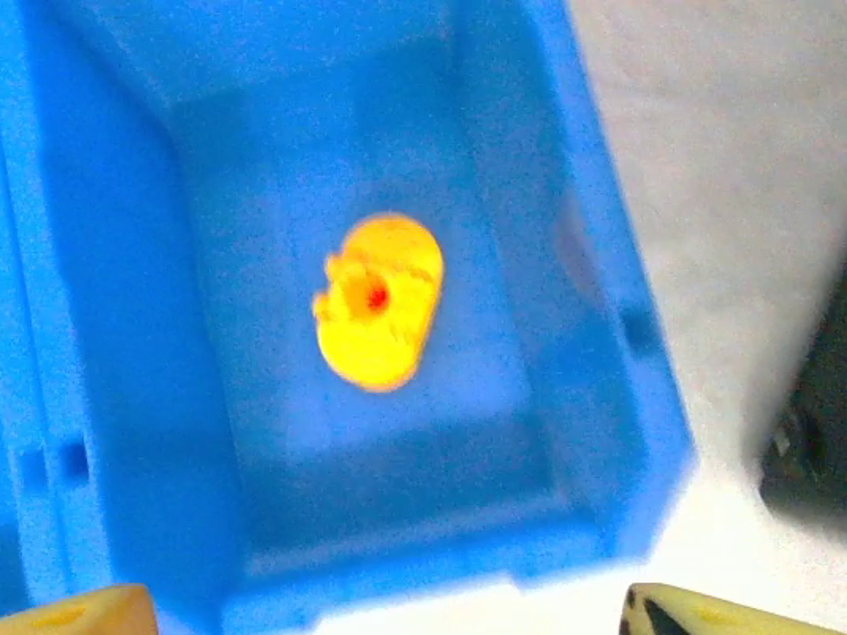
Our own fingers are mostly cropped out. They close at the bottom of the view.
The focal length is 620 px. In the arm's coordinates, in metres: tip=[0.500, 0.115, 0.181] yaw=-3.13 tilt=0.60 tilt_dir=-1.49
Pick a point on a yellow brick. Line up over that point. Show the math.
Yellow brick: pixel (377, 301)
Where the gripper would land: (405, 525)
Error right in the image ≈ -0.008 m
Error up in the image ≈ 0.084 m
Image right, in the arm's axes = (cos(yaw), sin(yaw)) = (cos(-3.13), sin(-3.13)) = (-1.000, -0.012)
Image up, in the arm's axes = (-sin(yaw), cos(yaw)) = (0.012, -1.000)
Move = error right * image right + error up * image up = -0.008 * (-1.000, -0.012) + 0.084 * (0.012, -1.000) = (0.009, -0.084) m
Goal = tip + move = (0.500, 0.115) + (0.009, -0.084) = (0.509, 0.031) m
Length of the move = sqrt(0.009^2 + (-0.084)^2) = 0.084 m
Lined up already (within 0.02 m)? 0.084 >= 0.02, so no
